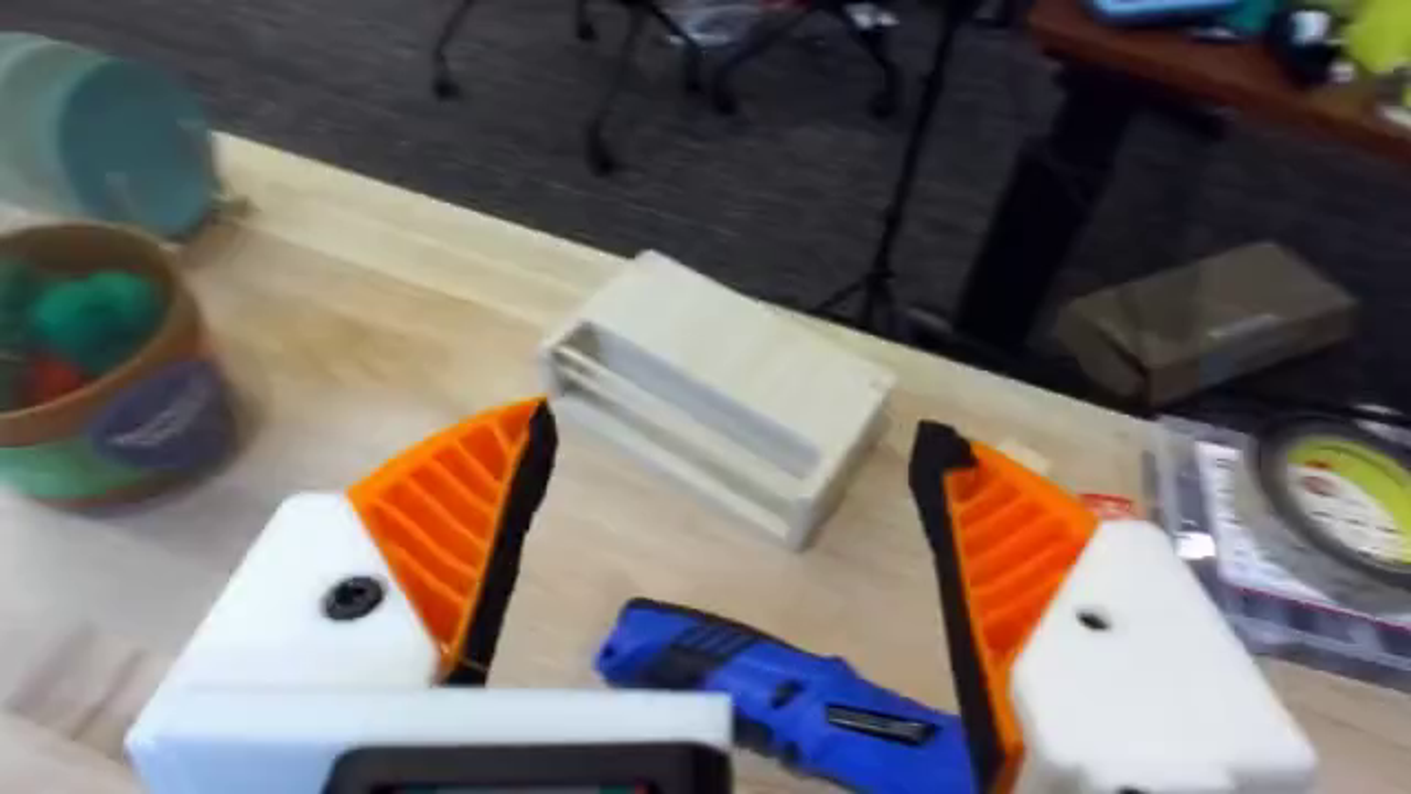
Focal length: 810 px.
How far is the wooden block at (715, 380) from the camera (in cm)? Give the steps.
True size: about 12.2 cm
Endpoints: (663, 473), (760, 302)
Size in the image = sqrt((760 - 663)^2 + (473 - 302)^2) = 197 px
Depth = focal length * true size / size in the image = 810 * 12.2 / 197 = 50.2 cm
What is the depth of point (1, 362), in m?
0.41
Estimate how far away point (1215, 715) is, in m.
0.11
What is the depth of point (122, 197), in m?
0.52
